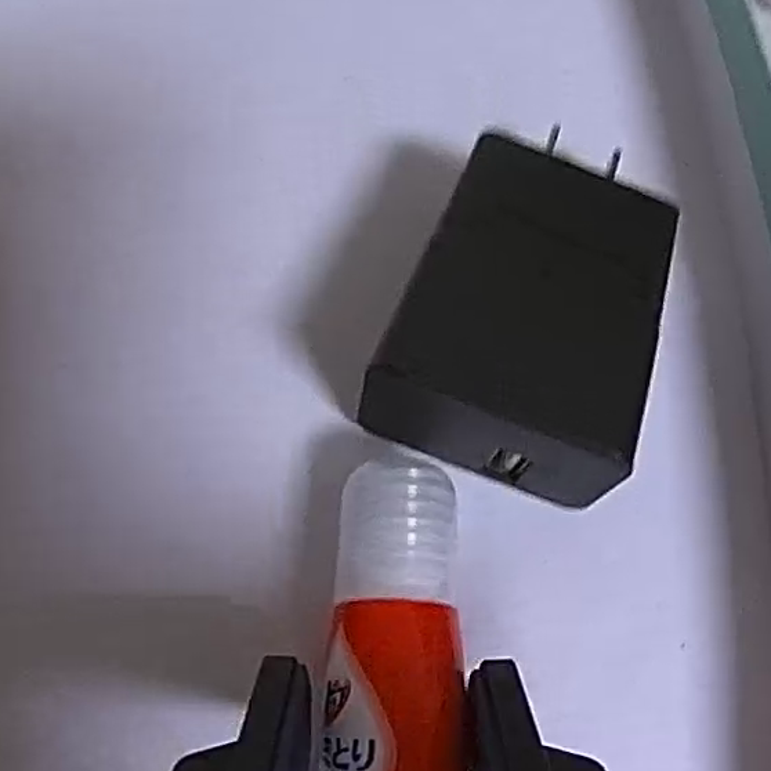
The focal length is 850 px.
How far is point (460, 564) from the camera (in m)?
0.146
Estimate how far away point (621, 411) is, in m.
0.122
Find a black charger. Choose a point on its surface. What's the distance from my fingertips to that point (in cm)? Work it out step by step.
Where the fingertips would meet: at (387, 695), depth: about 12.9 cm
Black charger: at (513, 362), depth: about 12.4 cm
Forward = object depth - fingertip depth = 12.4 - 12.9 = -0.5 cm
Right of the fingertips: about 1.8 cm
Down from the fingertips: about -5.1 cm
Distance = sqrt(forward^2 + right^2 + down^2) = sqrt((-0.5)^2 + 1.8^2 + (-5.1)^2) = 5.4 cm
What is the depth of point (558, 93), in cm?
16.9
